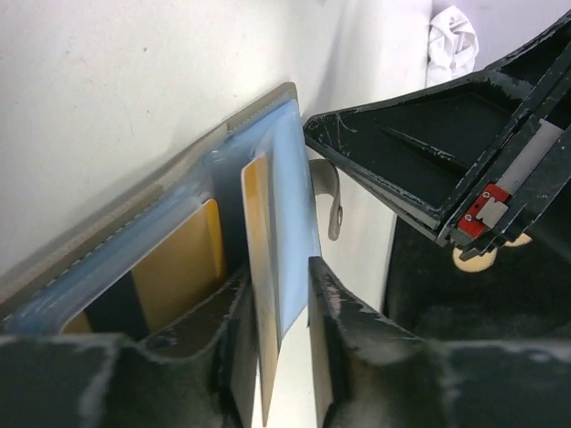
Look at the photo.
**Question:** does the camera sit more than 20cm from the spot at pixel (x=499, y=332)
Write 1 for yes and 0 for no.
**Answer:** 1

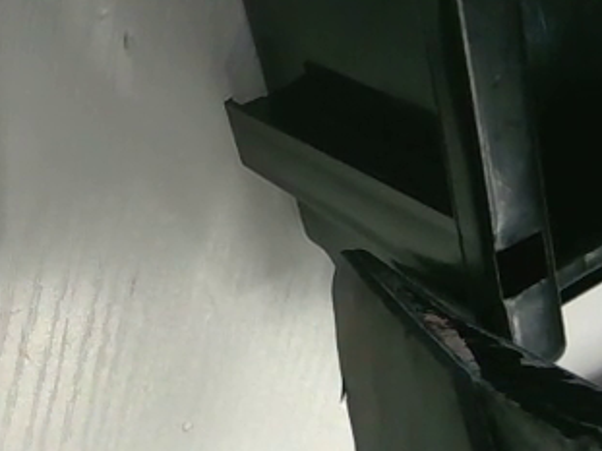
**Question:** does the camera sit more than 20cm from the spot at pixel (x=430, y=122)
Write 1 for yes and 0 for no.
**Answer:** 0

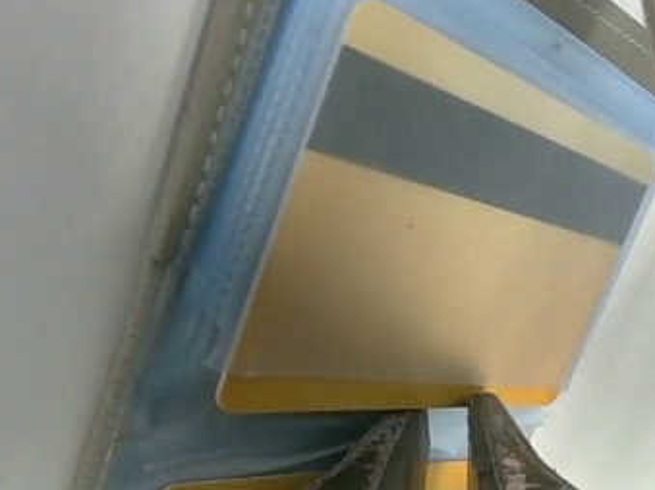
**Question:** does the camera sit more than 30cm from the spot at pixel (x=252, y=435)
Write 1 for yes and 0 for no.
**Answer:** 0

